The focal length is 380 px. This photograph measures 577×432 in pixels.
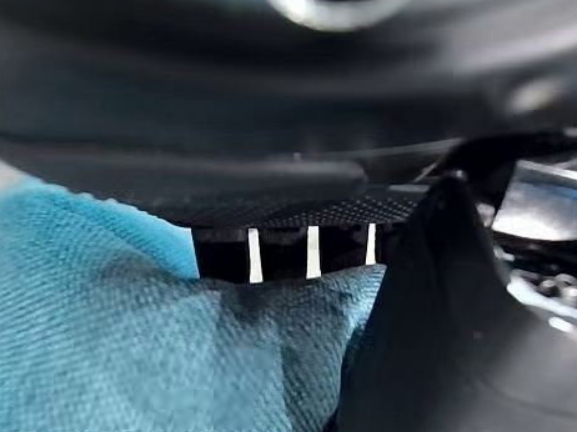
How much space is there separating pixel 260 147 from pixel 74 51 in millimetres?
27

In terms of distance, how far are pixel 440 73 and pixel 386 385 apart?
0.053 m

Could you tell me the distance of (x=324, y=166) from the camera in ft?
0.218

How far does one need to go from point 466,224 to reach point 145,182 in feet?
0.185

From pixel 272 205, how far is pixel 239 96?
2.8 centimetres

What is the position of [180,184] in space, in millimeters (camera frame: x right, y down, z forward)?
(-20, -6, 72)

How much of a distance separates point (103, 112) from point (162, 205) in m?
0.024

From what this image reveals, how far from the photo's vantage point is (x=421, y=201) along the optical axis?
0.233 ft

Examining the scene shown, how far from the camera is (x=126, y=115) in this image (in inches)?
2.39

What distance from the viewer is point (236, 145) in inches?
2.52

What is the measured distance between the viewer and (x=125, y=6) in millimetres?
50

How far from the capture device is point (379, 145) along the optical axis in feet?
0.202

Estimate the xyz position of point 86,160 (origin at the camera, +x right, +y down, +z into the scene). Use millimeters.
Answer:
(-34, -9, 68)

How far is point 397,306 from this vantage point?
0.068 meters

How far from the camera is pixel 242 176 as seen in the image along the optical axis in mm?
69

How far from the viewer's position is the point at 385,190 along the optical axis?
7.4 cm

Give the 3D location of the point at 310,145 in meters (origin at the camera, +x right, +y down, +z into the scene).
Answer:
(0.004, -0.011, 0.063)
